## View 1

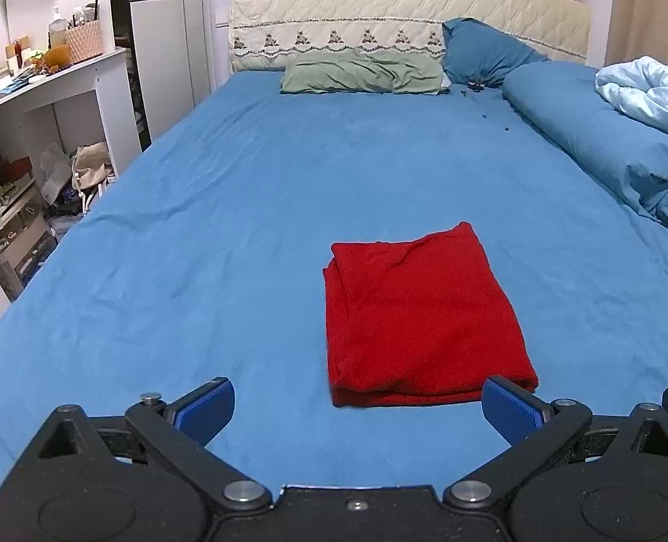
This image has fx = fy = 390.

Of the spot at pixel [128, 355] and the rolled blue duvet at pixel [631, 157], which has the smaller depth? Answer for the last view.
That's the spot at pixel [128, 355].

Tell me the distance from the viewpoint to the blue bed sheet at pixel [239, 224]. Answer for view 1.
The camera is 61.6 centimetres from the blue bed sheet at pixel [239, 224].

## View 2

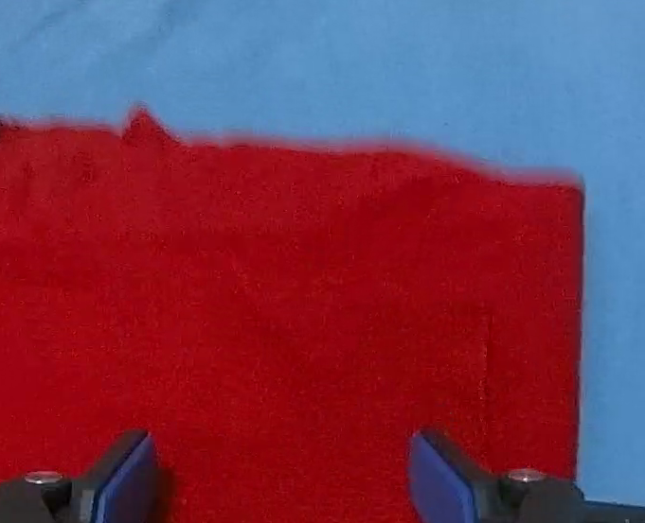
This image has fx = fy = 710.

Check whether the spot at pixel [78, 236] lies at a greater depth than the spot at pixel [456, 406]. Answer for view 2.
yes

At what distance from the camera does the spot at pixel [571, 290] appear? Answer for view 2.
Somewhere near 16.6 centimetres.

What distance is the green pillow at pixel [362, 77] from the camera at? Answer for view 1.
I'd estimate 129.8 centimetres.

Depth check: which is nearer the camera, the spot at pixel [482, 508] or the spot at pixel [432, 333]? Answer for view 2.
The spot at pixel [482, 508].

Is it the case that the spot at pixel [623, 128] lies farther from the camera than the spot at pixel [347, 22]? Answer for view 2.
no

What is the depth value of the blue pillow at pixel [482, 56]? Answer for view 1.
It's roughly 136.5 centimetres from the lens.

